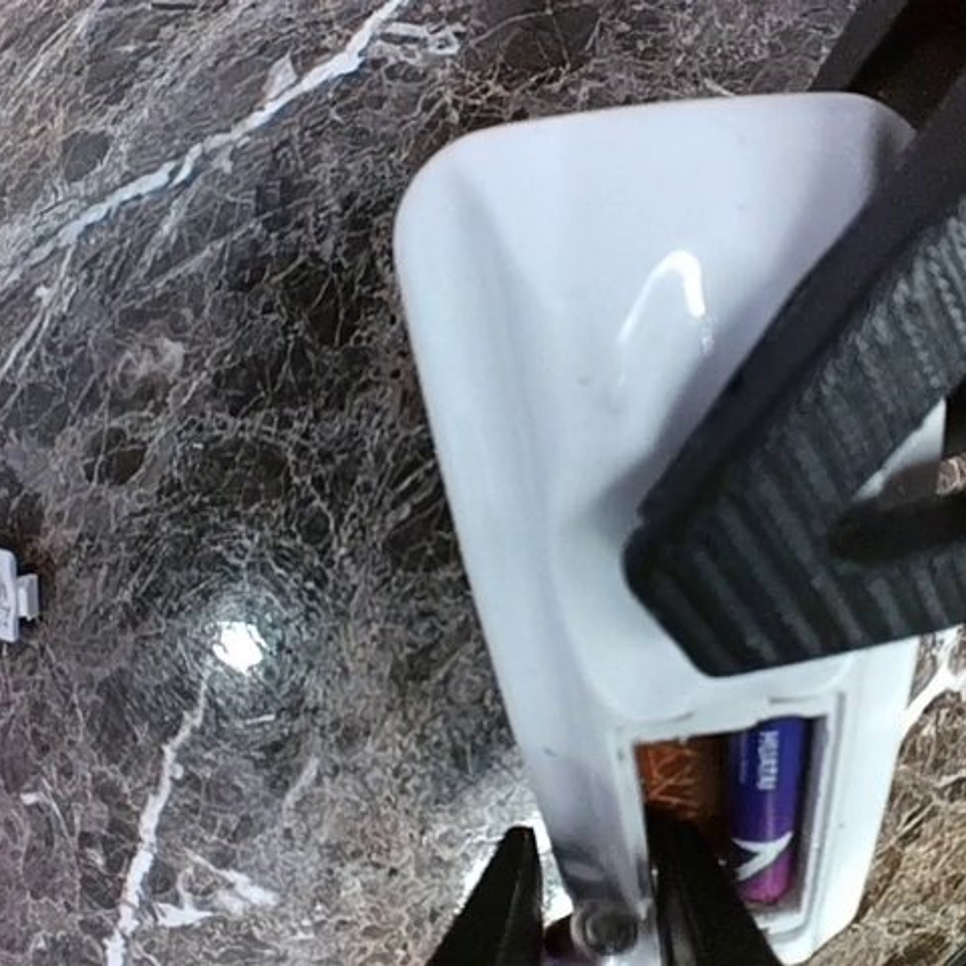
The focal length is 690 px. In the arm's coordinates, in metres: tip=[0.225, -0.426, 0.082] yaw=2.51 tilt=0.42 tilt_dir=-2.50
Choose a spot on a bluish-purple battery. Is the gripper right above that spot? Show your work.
Bluish-purple battery: at (769, 753)
Where the gripper would land: (601, 851)
Error right in the image ≈ 0.016 m
Error up in the image ≈ 0.023 m
Image right, in the arm's axes = (cos(yaw), sin(yaw)) = (cos(2.51), sin(2.51)) = (-0.807, 0.590)
Image up, in the arm's axes = (-sin(yaw), cos(yaw)) = (-0.590, -0.807)
Move = error right × image right + error up × image up = 0.016 × (-0.807, 0.590) + 0.023 × (-0.590, -0.807) = (-0.026, -0.009) m
Target = tip + move = (0.225, -0.426) + (-0.026, -0.009) = (0.199, -0.435) m
Distance to move = √((-0.026)² + (-0.009)²) = 0.028 m
Lined up (within 0.02 m)? 0.028 ≥ 0.02, so no
